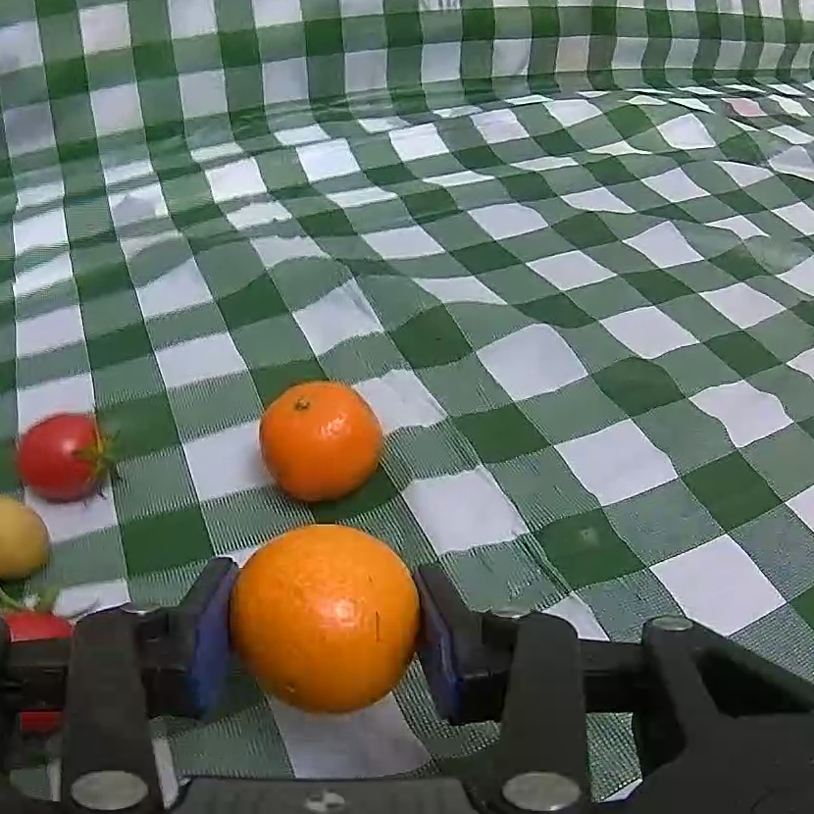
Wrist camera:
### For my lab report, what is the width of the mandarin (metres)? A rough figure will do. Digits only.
0.04

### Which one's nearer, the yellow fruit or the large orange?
large orange

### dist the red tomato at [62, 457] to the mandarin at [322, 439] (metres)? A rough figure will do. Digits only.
0.09

